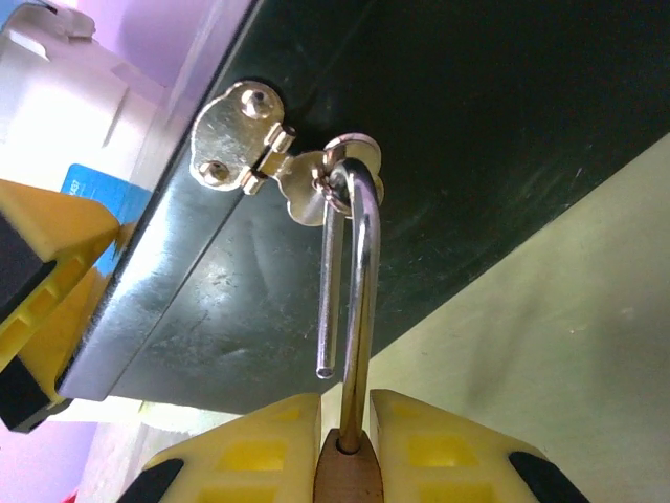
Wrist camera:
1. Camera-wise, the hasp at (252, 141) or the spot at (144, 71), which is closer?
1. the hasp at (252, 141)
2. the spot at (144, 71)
1
